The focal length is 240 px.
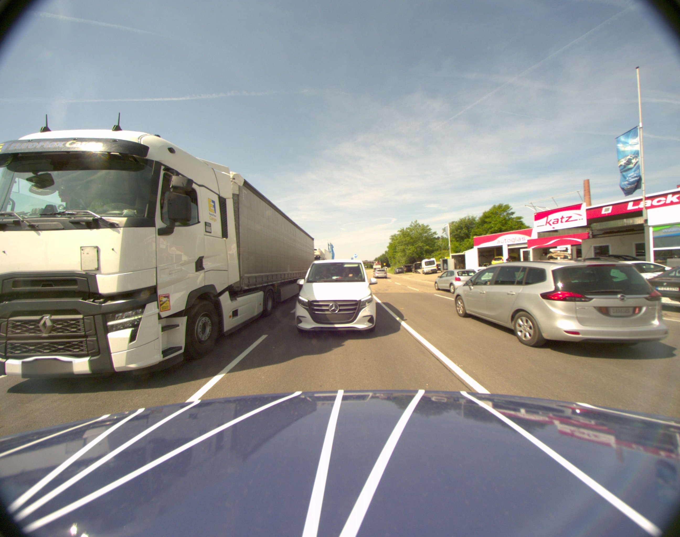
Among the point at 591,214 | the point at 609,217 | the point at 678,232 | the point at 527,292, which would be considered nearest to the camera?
the point at 527,292

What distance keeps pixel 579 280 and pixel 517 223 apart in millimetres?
44176

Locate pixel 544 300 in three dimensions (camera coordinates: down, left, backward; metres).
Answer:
(0.50, -3.50, -4.12)

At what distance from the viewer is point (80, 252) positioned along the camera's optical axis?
296 centimetres

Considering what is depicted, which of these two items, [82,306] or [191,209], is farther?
[191,209]

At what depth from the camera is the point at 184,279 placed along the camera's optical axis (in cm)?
389

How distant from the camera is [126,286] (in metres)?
3.03

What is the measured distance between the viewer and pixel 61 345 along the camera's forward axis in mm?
3021

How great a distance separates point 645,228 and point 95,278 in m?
23.2

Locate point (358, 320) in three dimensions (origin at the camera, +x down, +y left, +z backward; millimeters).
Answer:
(1056, -366, -5165)

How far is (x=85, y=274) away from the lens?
9.54 ft

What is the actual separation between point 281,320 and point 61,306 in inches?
215

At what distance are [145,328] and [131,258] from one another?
0.92m

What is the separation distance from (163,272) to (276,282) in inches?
214

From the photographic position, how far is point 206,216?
460 centimetres

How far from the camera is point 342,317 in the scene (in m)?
5.12

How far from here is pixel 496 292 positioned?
5.41 metres

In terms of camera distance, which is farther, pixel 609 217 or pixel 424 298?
pixel 609 217

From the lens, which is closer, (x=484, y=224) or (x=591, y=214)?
(x=591, y=214)

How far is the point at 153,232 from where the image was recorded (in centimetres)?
335

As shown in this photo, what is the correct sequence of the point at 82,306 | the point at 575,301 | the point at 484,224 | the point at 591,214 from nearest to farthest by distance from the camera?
the point at 82,306
the point at 575,301
the point at 591,214
the point at 484,224

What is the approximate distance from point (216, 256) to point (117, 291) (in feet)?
6.59

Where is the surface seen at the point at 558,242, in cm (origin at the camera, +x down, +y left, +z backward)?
(-288, -2173, -2394)
